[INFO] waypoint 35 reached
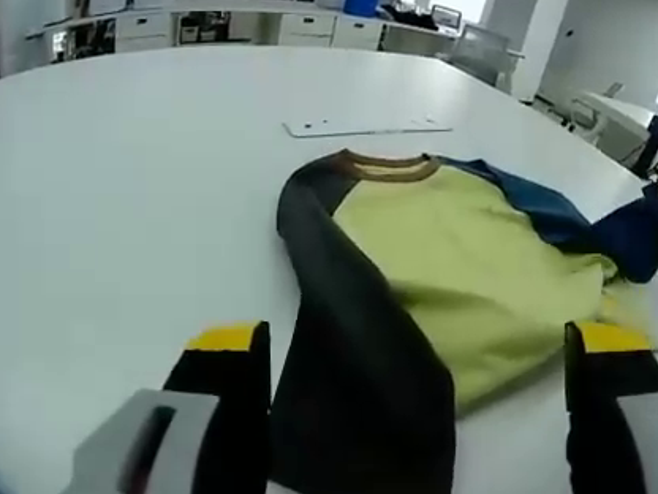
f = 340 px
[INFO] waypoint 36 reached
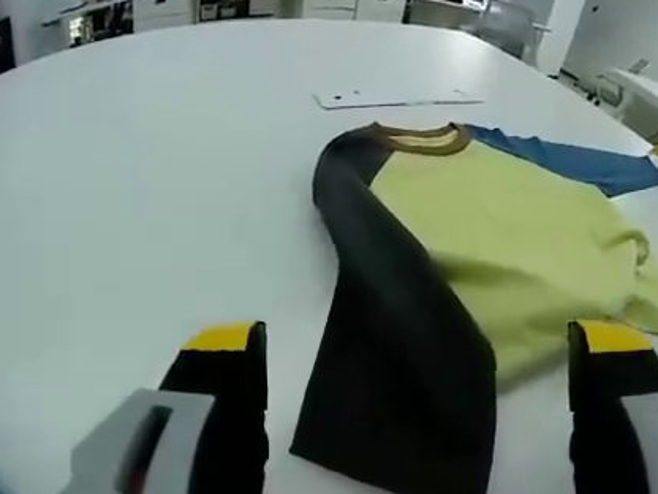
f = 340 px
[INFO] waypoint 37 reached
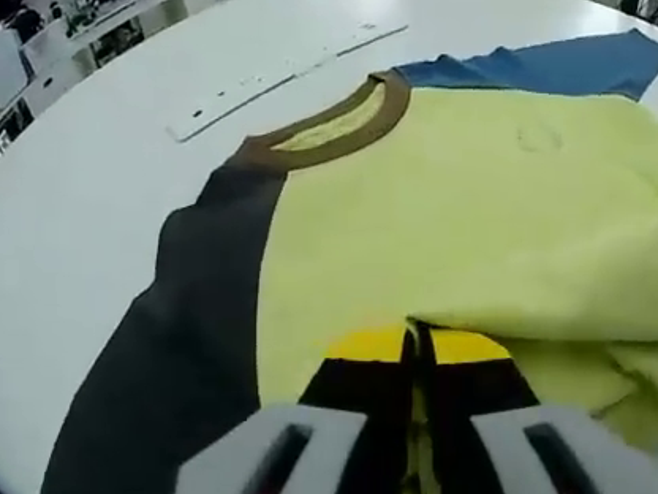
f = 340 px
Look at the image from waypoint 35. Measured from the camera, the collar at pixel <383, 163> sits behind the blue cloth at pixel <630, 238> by 153 millimeters.
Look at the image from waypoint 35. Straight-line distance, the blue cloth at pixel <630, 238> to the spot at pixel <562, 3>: 4862 millimeters.
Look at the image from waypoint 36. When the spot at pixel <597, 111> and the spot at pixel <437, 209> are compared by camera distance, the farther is the spot at pixel <597, 111>.
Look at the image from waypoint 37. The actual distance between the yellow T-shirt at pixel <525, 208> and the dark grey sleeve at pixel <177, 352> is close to 193 millimeters.
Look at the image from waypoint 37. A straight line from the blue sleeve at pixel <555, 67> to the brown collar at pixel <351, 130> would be 216 millimeters long.
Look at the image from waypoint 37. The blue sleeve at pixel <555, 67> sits 227 millimeters from the camera.
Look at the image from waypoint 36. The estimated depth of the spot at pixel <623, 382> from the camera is 56 millimeters.
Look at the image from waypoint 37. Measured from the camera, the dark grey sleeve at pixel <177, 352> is 149 millimeters away.
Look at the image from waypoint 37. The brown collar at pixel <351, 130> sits 213 millimeters from the camera.
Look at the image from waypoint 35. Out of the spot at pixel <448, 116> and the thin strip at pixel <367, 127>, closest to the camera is the thin strip at pixel <367, 127>.
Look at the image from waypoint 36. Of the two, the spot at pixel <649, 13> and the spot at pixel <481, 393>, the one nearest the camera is the spot at pixel <481, 393>.
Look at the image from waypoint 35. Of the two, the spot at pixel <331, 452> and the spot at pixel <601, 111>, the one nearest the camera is the spot at pixel <331, 452>.
